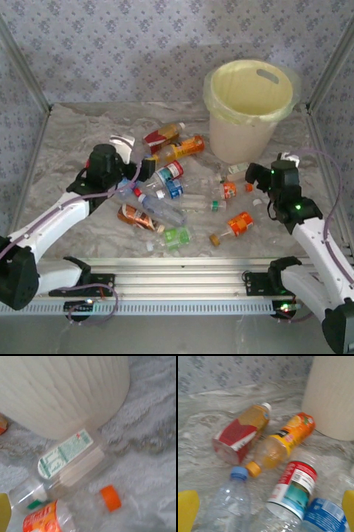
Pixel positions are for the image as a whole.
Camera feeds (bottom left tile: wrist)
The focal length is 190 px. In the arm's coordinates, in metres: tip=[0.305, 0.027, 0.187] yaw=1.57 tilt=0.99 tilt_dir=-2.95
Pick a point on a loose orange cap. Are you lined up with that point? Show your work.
Loose orange cap: pixel (111, 498)
Going straight down, the gripper lands at: (144, 522)
Error right in the image ≈ -0.032 m
Error up in the image ≈ 0.026 m
Image right, in the arm's axes = (cos(yaw), sin(yaw)) = (cos(1.57), sin(1.57)) = (0.001, 1.000)
Image up, in the arm's axes = (-sin(yaw), cos(yaw)) = (-1.000, 0.001)
Move = error right × image right + error up × image up = -0.032 × (0.001, 1.000) + 0.026 × (-1.000, 0.001) = (-0.026, -0.032) m
Target = tip + move = (0.305, 0.027) + (-0.026, -0.032) = (0.279, -0.005) m
Distance to move = √((-0.026)² + (-0.032)²) = 0.041 m
Lined up (within 0.02 m)? 0.041 ≥ 0.02, so no
